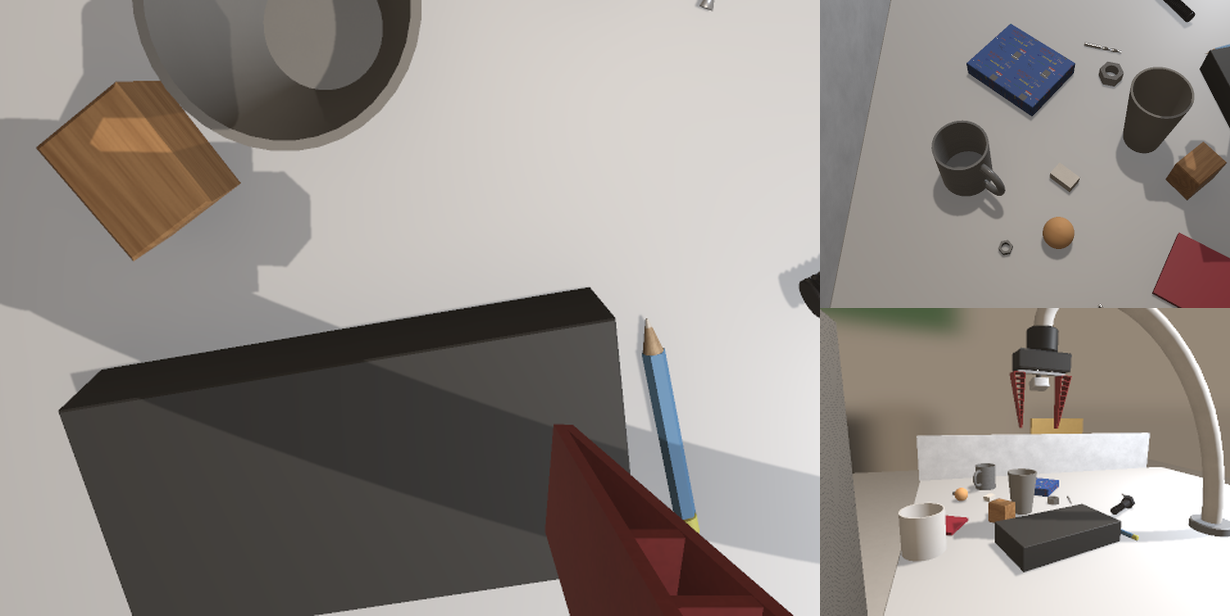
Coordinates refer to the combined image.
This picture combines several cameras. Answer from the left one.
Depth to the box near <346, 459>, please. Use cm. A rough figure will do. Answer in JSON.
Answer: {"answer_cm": 31}
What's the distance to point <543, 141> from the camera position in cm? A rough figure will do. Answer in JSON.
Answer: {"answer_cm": 31}
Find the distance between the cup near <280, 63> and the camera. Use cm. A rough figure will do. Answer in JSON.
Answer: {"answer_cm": 30}
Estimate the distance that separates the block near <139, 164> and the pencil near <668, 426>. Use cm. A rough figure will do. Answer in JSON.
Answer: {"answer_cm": 26}
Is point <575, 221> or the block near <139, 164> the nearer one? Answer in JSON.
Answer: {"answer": "block near <139, 164>"}
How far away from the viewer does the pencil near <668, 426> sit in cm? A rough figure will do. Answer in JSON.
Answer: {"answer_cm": 34}
